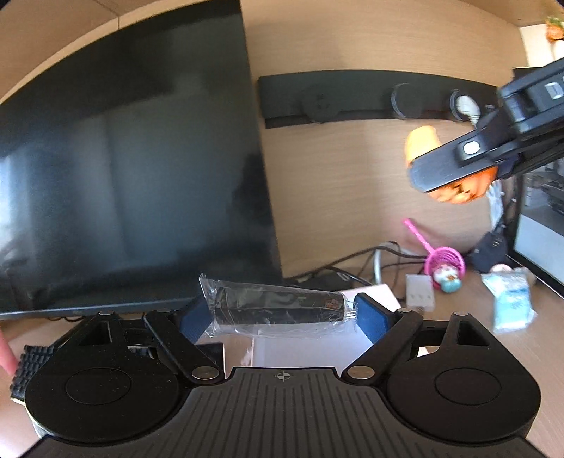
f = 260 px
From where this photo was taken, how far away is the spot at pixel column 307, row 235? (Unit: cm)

47.8 centimeters from the camera.

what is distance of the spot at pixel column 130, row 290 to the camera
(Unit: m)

Somewhere near 0.350 meters.

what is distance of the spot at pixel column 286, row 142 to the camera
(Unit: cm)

Approximately 41.5 centimeters.

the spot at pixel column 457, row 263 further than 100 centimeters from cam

no

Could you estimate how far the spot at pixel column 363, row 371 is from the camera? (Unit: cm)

Roughly 6.1 centimeters from the viewpoint.

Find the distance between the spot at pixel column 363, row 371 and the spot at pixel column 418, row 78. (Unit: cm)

It's about 47.8 centimeters.

